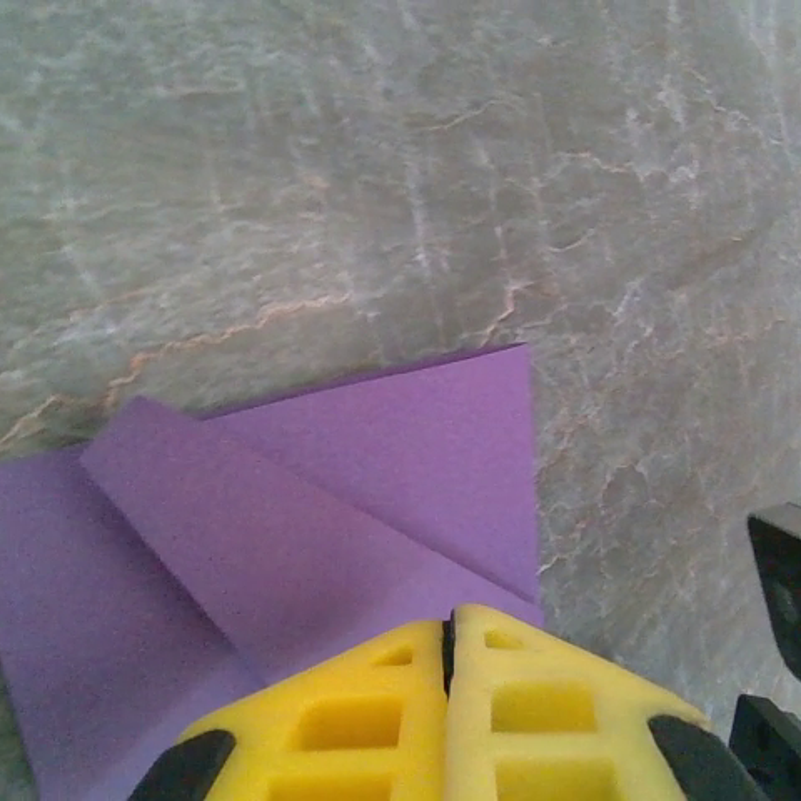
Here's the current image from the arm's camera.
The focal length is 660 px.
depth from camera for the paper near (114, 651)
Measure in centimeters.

approx. 8.8 centimeters

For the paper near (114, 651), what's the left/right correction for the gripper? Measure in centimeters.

left 4.7 centimeters

